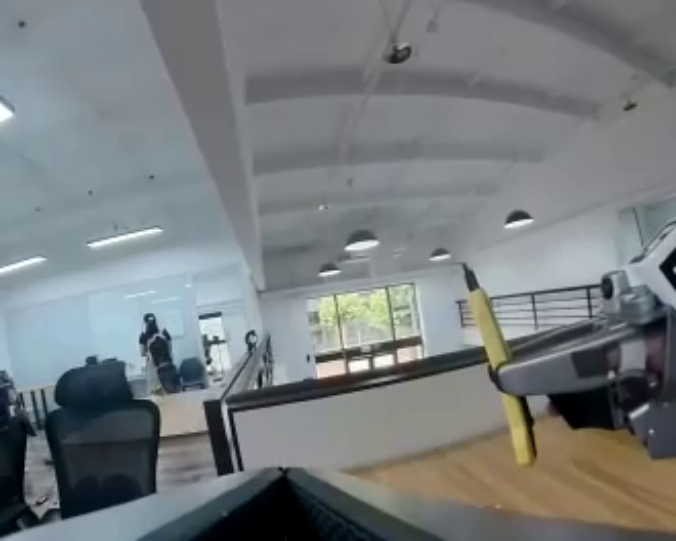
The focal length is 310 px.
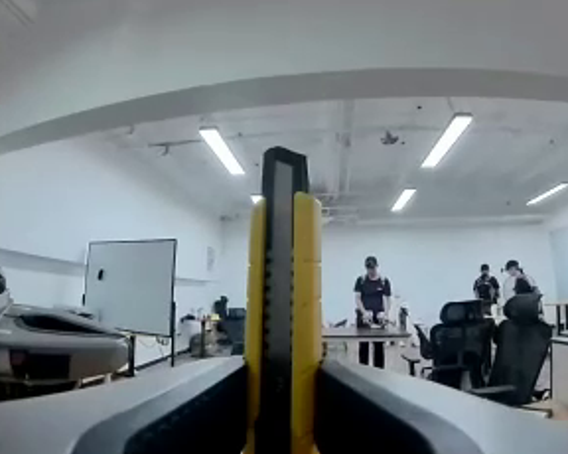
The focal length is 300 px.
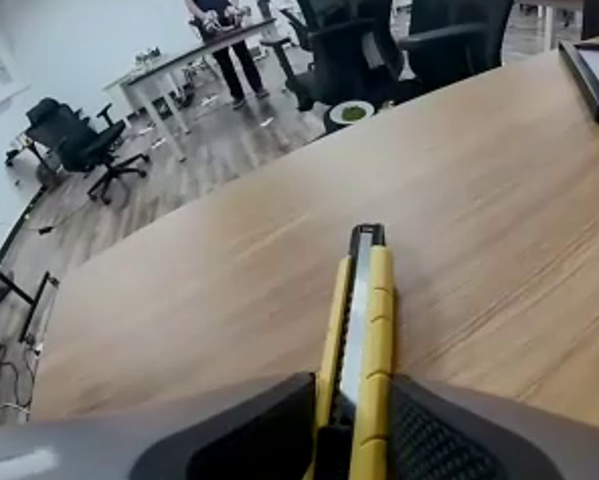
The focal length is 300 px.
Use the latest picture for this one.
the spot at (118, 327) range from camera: 0.21 metres
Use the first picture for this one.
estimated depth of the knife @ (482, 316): 0.23 metres
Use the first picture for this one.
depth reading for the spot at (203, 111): 1.24 metres
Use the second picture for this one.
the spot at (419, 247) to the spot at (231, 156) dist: 4.60 metres
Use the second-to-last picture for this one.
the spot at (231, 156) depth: 3.76 metres
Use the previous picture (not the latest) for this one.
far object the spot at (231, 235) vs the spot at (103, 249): The spot at (231, 235)
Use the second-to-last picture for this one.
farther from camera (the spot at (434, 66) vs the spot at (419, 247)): The spot at (419, 247)
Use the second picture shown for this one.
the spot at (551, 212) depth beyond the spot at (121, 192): 1.54 metres
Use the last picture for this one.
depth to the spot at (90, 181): 3.46 metres
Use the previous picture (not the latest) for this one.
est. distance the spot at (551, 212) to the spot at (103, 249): 8.53 metres
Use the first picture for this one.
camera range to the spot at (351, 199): 6.47 metres
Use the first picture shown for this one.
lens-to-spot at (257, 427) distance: 0.79 metres
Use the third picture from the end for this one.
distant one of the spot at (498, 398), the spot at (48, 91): The spot at (48, 91)
